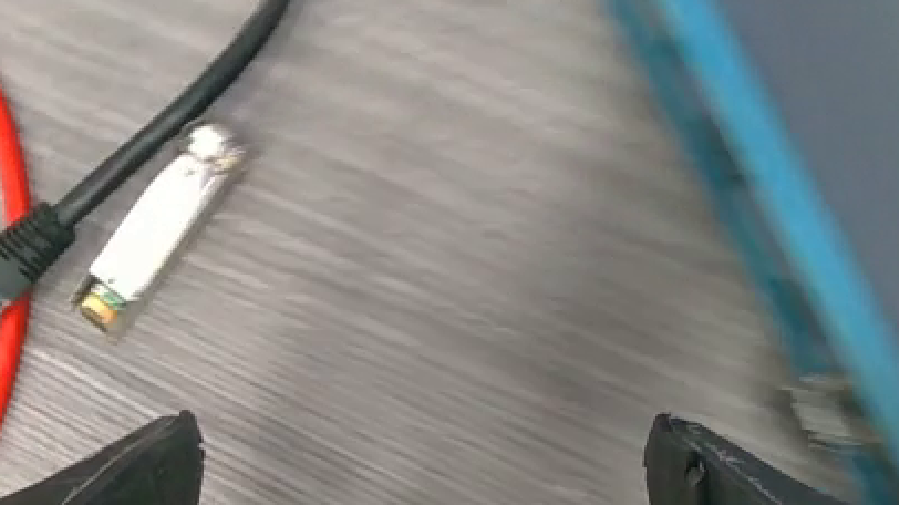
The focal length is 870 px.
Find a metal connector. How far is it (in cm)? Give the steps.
Location: (182, 196)
Endpoints: (91, 319), (230, 133)
Apparent span = √((230 - 91)² + (319 - 133)²) = 232 px
Actual span ≈ 5.5 cm
Depth = focal length · actual span / apparent span = 870 · 5.5 / 232 = 20.6 cm
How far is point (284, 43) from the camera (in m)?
0.211
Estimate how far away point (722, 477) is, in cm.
11.7
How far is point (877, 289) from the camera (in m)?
0.148
